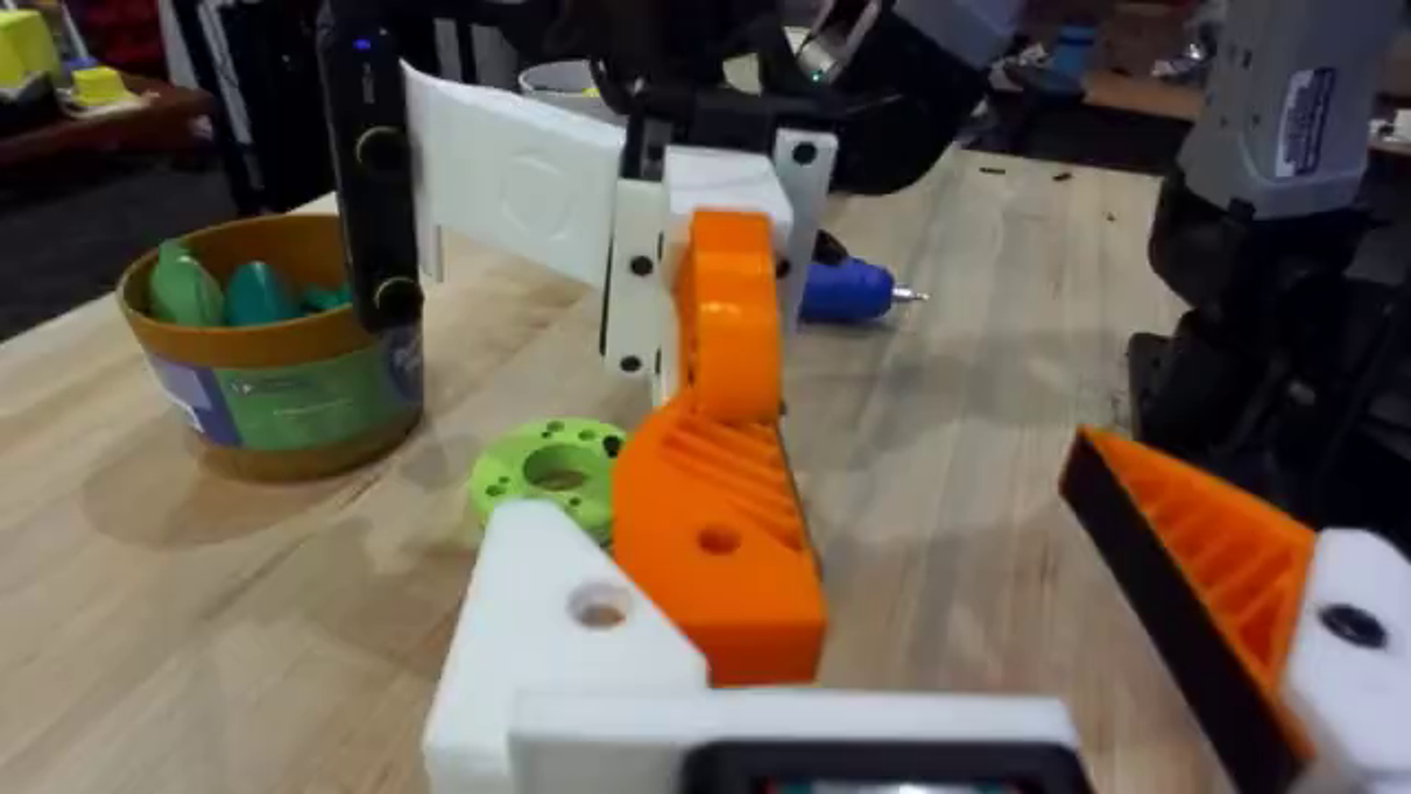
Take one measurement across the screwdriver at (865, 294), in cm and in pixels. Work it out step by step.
True size ≈ 4.1 cm
Opposite edges: (865, 261), (865, 320)
Apparent size = 320 - 261 = 59 px
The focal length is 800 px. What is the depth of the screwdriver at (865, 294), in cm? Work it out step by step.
Depth = focal length × true size / apparent size = 800 × 4.1 / 59 = 55.6 cm
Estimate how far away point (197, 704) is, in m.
0.317
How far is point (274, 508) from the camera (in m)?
0.409
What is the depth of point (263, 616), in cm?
35.2
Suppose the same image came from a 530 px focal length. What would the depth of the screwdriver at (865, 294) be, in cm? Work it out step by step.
Depth = focal length × true size / apparent size = 530 × 4.1 / 59 = 36.8 cm
